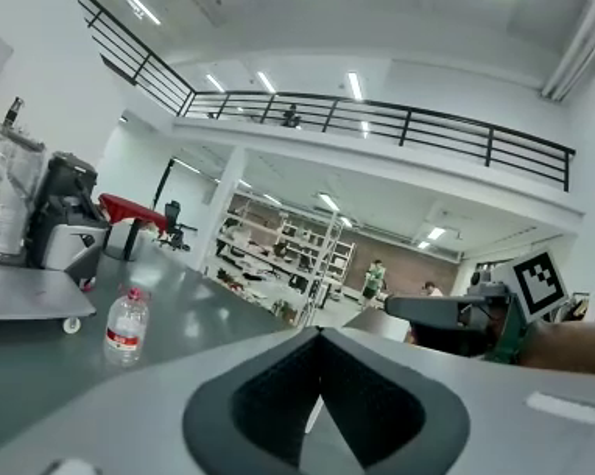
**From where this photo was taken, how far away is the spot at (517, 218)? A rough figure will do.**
approx. 232 centimeters

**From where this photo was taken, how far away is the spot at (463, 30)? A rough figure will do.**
approx. 276 centimeters

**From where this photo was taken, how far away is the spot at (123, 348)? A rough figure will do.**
approx. 123 centimeters

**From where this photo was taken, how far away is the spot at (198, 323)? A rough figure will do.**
approx. 232 centimeters

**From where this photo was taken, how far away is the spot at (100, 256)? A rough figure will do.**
approx. 267 centimeters

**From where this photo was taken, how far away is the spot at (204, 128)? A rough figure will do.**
approx. 446 centimeters

